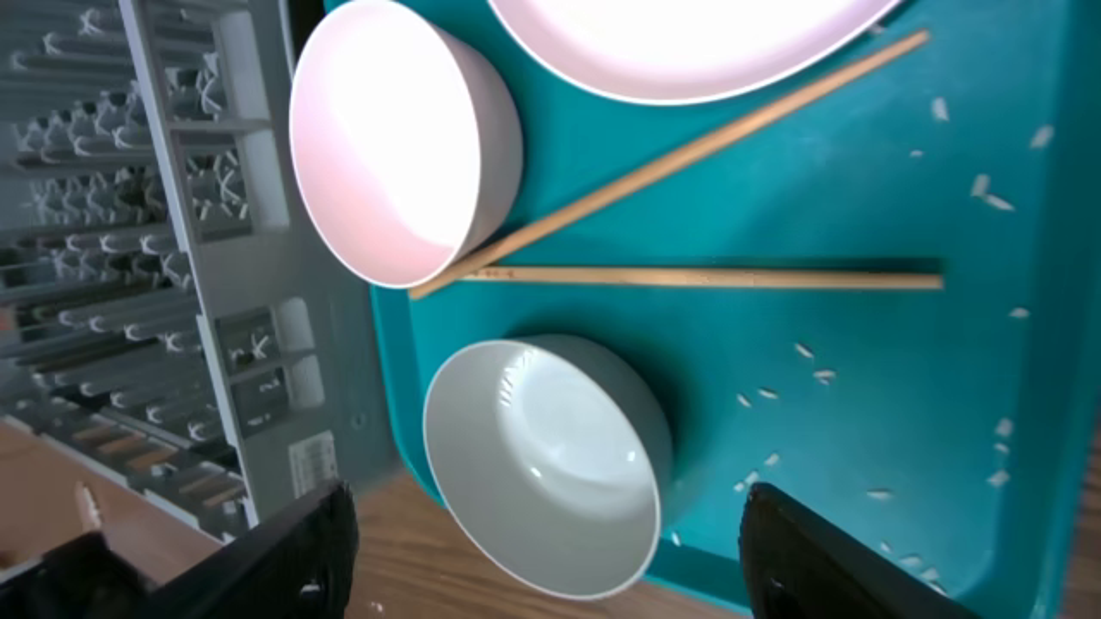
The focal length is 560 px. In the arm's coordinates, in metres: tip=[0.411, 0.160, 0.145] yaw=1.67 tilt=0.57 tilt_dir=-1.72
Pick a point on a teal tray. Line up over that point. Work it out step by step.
Teal tray: at (816, 196)
Where the gripper would land: (749, 303)
Offset right in the picture ~ 0.018 m
Offset up in the picture ~ 0.041 m
Picture right, in the arm's axes = (cos(yaw), sin(yaw)) = (cos(1.67), sin(1.67)) = (-0.099, 0.995)
Picture up, in the arm's axes = (-sin(yaw), cos(yaw)) = (-0.995, -0.099)
Move = offset right * picture right + offset up * picture up = 0.018 * (-0.099, 0.995) + 0.041 * (-0.995, -0.099) = (-0.043, 0.014) m
Target = tip + move = (0.411, 0.160) + (-0.043, 0.014) = (0.368, 0.174) m
Length of the move = sqrt((-0.043)**2 + 0.014**2) = 0.045 m
Already lined up (within 0.02 m)? 0.045 >= 0.02, so no
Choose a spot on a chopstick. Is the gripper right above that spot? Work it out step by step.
Chopstick: at (759, 119)
Where the gripper would land: (749, 303)
Offset right in the picture ~ -0.002 m
Offset up in the picture ~ 0.068 m
Picture right, in the arm's axes = (cos(yaw), sin(yaw)) = (cos(1.67), sin(1.67)) = (-0.099, 0.995)
Picture up, in the arm's axes = (-sin(yaw), cos(yaw)) = (-0.995, -0.099)
Move = offset right * picture right + offset up * picture up = -0.002 * (-0.099, 0.995) + 0.068 * (-0.995, -0.099) = (-0.067, -0.009) m
Target = tip + move = (0.411, 0.160) + (-0.067, -0.009) = (0.344, 0.151) m
Length of the move = sqrt((-0.067)**2 + (-0.009)**2) = 0.068 m
Lined up (within 0.02 m)? 0.068 >= 0.02, so no
